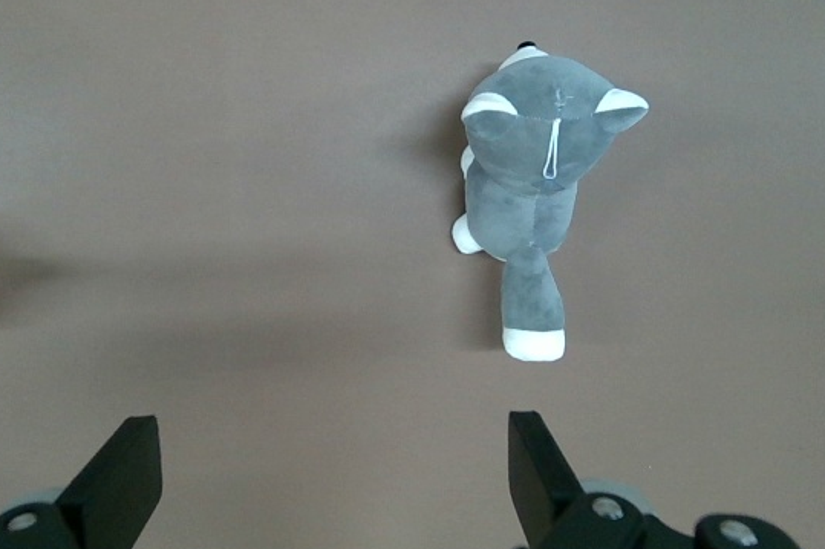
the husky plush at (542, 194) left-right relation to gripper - right
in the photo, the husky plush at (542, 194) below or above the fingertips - above
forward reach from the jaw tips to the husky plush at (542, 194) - 33.6 centimetres
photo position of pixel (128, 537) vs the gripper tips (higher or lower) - lower
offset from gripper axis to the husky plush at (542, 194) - right 15.5 centimetres, up 3.1 centimetres
